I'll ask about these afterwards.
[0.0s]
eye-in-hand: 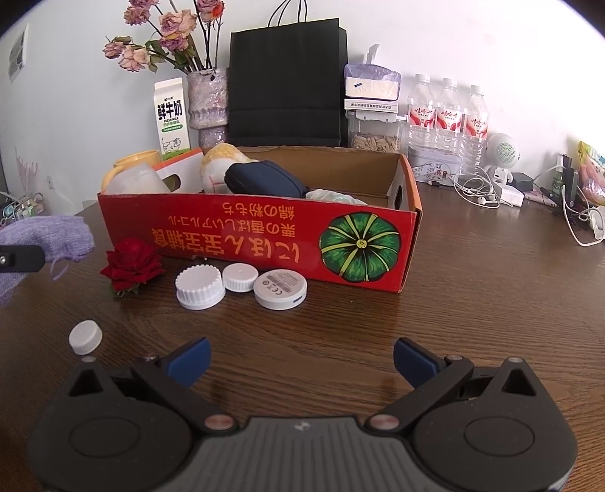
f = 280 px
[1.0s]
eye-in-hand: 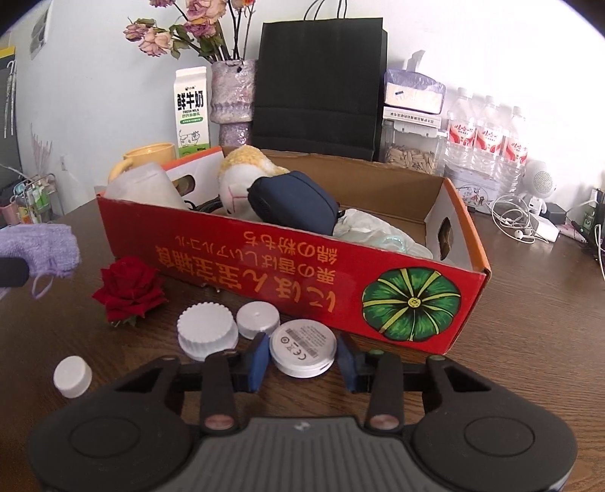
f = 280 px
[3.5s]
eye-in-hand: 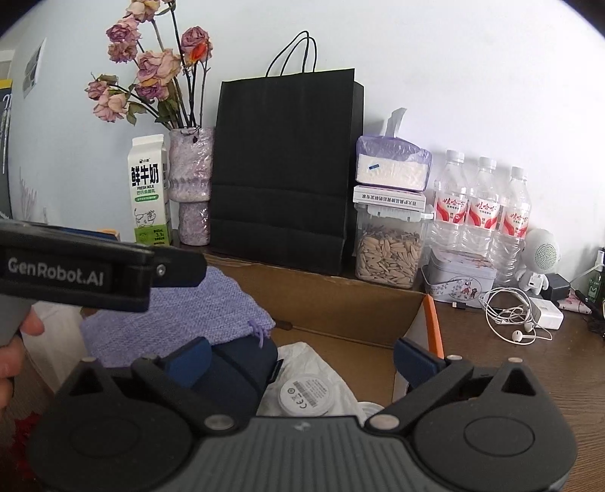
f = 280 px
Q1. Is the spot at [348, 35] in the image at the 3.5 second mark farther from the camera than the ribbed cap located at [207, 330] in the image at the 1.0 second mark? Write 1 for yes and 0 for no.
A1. 1

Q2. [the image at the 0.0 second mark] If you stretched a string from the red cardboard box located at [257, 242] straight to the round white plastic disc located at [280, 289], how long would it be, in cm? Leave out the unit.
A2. 4.4

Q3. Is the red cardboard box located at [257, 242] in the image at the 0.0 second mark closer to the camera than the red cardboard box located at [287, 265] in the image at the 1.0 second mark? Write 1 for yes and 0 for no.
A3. 0

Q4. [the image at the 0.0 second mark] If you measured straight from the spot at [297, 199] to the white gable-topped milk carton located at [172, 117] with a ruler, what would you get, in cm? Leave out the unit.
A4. 54.4

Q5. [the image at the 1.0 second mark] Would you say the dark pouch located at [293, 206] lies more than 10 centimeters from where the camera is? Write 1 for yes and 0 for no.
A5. 1

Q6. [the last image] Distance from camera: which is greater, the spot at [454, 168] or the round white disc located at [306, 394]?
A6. spot at [454, 168]

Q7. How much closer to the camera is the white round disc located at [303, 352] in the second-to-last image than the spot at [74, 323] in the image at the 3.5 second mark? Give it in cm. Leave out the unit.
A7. 2.7

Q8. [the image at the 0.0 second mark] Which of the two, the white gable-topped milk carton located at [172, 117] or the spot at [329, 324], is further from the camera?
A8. white gable-topped milk carton located at [172, 117]

